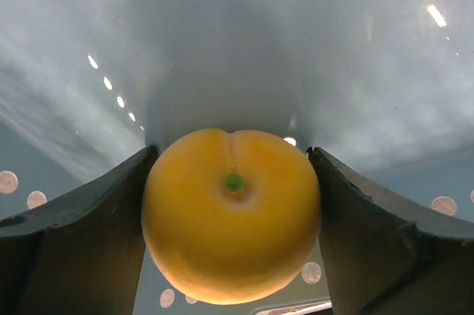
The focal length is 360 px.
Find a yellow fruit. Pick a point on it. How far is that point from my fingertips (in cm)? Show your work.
Where the fingertips would meet: at (231, 152), depth: about 14.9 cm
Yellow fruit: at (230, 215), depth: about 10.7 cm
Ahead = object depth - fingertip depth = 10.7 - 14.9 = -4.2 cm
Right of the fingertips: about 0.0 cm
Down from the fingertips: about 1.4 cm
Distance = sqrt(ahead^2 + right^2 + down^2) = sqrt((-4.2)^2 + 0.0^2 + 1.4^2) = 4.4 cm
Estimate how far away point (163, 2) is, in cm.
10.8
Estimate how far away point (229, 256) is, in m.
0.103
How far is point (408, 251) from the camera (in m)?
0.064
